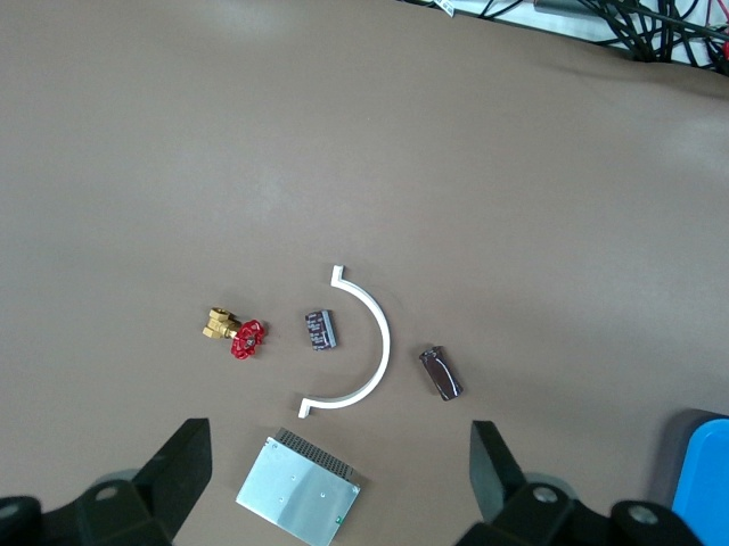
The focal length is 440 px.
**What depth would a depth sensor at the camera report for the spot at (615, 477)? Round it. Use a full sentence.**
The depth of the spot at (615, 477) is 54 cm.

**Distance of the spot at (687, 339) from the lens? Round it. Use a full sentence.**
The depth of the spot at (687, 339) is 53 cm.

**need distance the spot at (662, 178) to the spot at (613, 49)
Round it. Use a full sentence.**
Measured in 3D, the distance from the spot at (662, 178) to the spot at (613, 49) is 16 cm.

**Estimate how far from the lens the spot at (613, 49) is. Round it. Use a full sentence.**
The spot at (613, 49) lies at roughly 52 cm from the camera.

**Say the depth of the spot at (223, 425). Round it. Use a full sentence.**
Along the camera's viewing axis, the spot at (223, 425) is 59 cm out.

